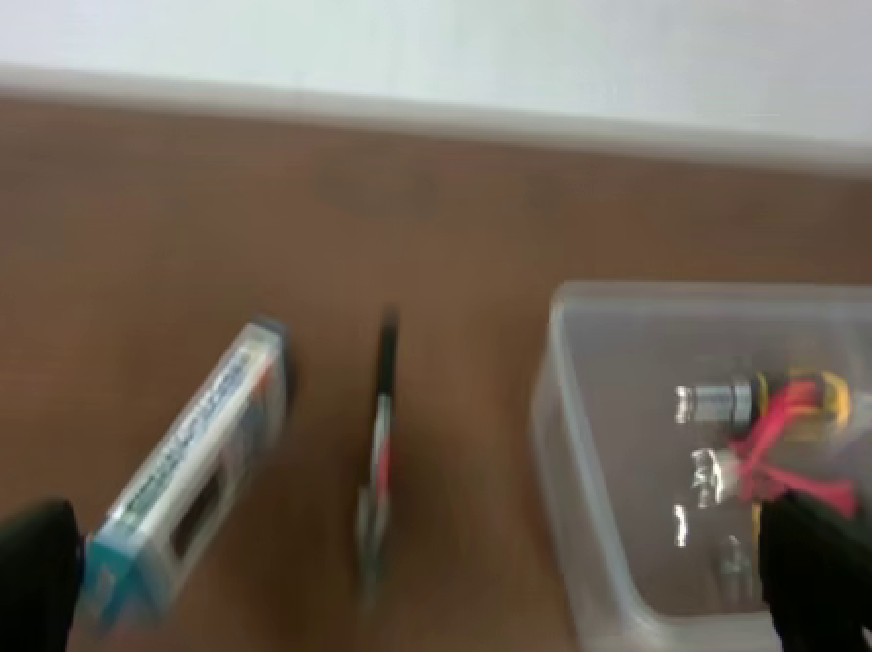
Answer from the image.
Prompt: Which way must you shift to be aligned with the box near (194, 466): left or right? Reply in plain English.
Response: The box near (194, 466) lies to the gripper's left.

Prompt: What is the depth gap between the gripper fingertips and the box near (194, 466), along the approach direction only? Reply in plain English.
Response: The remaining forward travel before the fingers are even with the box near (194, 466) is 0.156 m.

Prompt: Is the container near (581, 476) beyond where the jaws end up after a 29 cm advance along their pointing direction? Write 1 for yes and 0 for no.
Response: 0

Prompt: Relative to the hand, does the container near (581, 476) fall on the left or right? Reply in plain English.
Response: With the gripper as reference, the container near (581, 476) sits to the right.

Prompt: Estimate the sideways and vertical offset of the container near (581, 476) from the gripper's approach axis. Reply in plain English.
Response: To line the gripper up with the container near (581, 476) in its own frame, it should move 0.064 m to the right and 0.131 m down.

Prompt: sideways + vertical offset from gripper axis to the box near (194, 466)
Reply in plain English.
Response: To center the box near (194, 466) on the tool axis, the gripper moves 0.114 m to the left and 0.124 m down.

